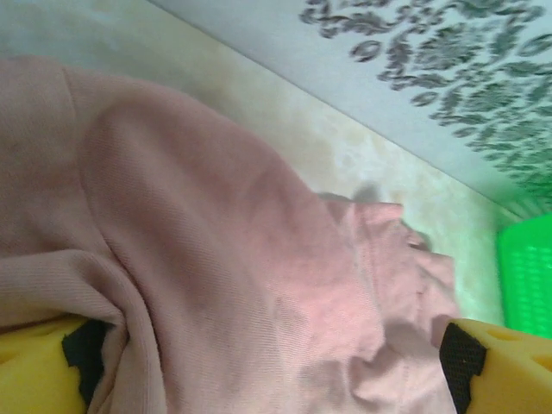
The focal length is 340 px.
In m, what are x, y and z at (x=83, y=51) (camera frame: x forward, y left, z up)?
(0.117, 0.065, 0.055)

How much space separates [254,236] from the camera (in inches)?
5.35

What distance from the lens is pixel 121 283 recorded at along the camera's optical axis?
0.094 metres

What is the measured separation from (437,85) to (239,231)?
0.477ft

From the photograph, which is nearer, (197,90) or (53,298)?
(53,298)

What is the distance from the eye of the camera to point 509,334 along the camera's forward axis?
0.080 m

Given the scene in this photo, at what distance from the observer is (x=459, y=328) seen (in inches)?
3.37

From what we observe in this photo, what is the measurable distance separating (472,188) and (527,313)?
0.126 metres

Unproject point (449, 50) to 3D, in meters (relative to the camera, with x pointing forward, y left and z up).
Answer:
(0.165, -0.088, 0.079)

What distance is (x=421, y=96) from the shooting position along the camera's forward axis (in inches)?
7.88

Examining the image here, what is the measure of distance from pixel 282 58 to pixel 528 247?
30.9 cm

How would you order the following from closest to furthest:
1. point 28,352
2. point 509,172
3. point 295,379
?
point 28,352, point 295,379, point 509,172

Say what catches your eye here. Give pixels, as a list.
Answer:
- dusty-pink t-shirt (216, 241)

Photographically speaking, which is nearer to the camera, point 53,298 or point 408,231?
point 53,298

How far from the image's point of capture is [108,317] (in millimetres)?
90

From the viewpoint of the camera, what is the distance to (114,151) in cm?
10.4

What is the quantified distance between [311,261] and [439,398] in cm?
15.7

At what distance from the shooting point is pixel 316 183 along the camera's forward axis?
18.5 cm
